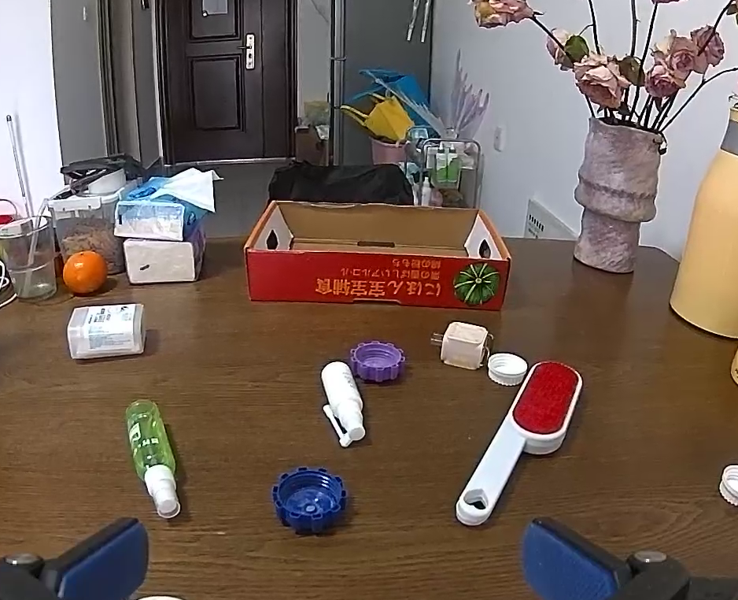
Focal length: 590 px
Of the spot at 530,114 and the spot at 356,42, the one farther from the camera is the spot at 356,42.
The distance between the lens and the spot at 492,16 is 68 centimeters.
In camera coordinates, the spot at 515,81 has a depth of 202 centimeters.
